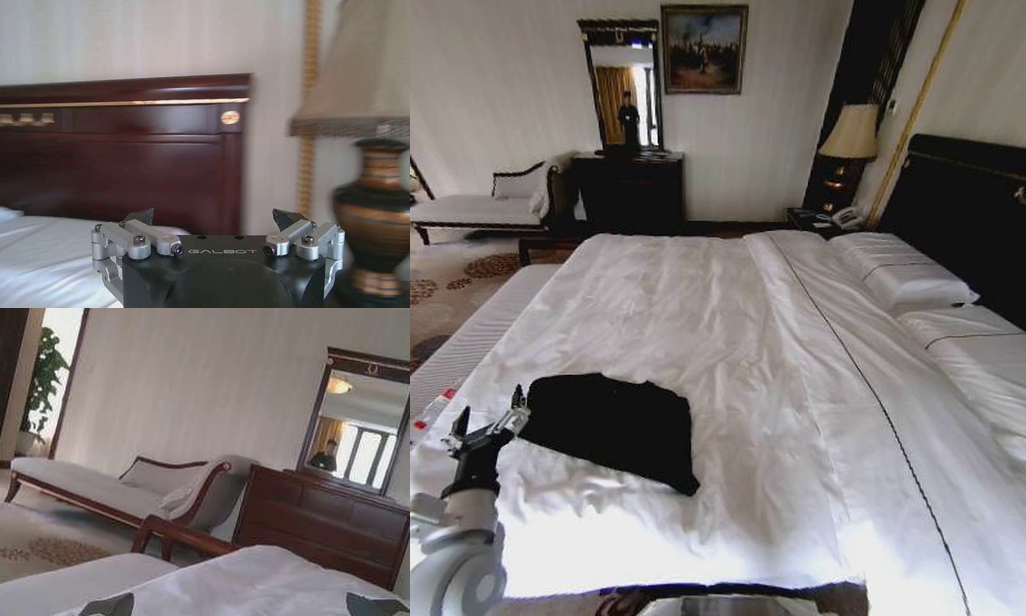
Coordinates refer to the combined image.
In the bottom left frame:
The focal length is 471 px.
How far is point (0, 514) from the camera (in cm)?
338.6
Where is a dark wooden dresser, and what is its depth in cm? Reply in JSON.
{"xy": [327, 528], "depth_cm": 314.4}
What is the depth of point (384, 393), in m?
3.398
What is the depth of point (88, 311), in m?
4.314
